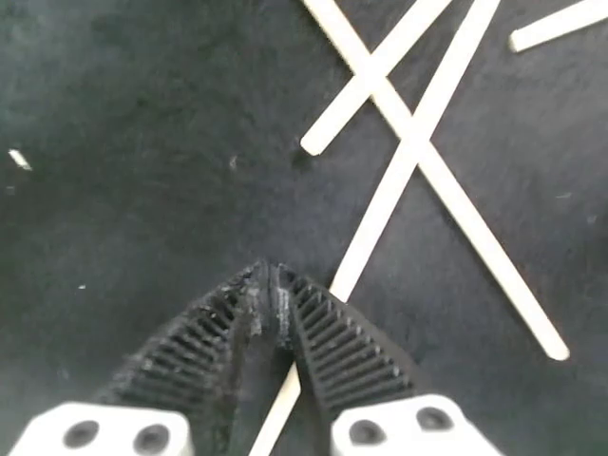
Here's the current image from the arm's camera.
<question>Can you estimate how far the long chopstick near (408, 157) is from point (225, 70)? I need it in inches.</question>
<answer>Around 2.0 inches</answer>
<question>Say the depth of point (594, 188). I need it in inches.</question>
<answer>Around 4.7 inches</answer>
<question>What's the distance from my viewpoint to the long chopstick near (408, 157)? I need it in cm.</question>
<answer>Around 11.4 centimetres</answer>
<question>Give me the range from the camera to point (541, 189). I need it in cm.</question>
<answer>Around 11.9 centimetres</answer>
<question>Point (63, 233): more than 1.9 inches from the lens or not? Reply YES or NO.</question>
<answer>YES</answer>
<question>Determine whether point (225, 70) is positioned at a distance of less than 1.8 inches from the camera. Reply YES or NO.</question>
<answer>NO</answer>
